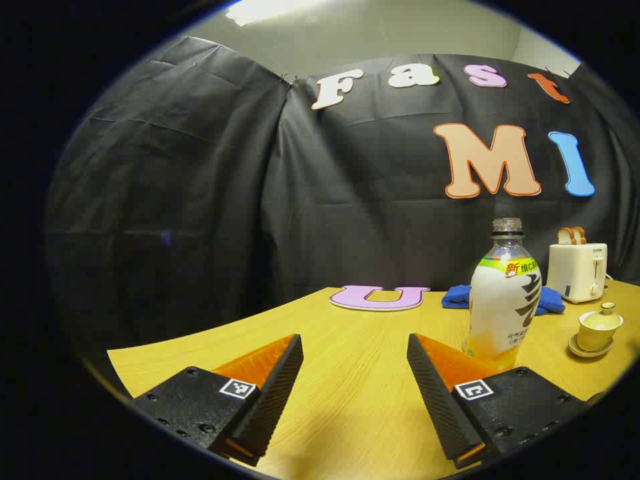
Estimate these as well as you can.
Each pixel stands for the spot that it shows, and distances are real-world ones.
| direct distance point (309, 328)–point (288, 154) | 822 mm |
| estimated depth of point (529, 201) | 443 mm |
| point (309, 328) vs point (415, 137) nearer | Point (309, 328) |
